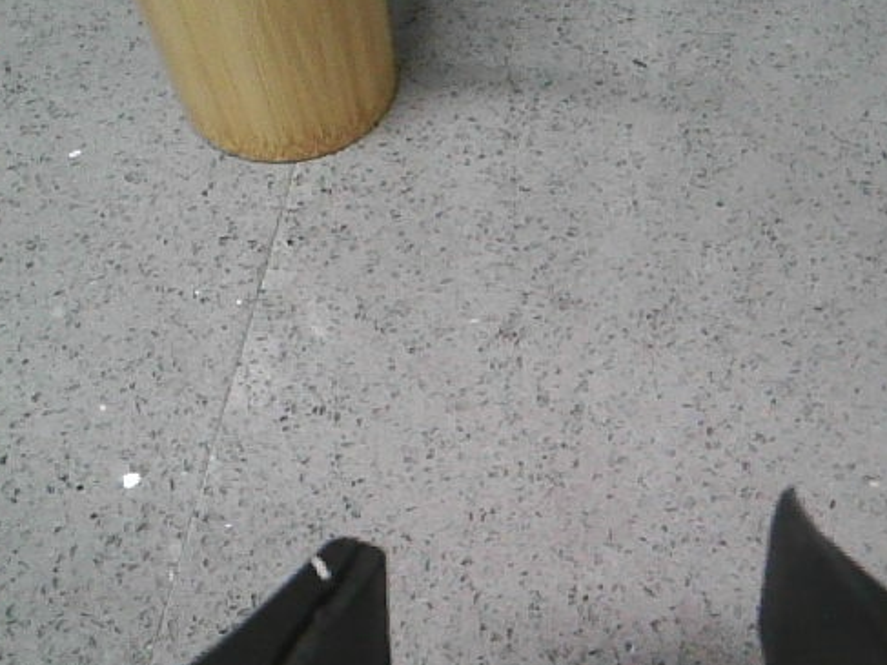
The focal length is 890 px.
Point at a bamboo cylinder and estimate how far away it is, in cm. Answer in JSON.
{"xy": [270, 24], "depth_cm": 27.5}
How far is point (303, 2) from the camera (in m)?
0.275
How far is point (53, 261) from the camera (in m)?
0.304
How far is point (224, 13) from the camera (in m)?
0.269
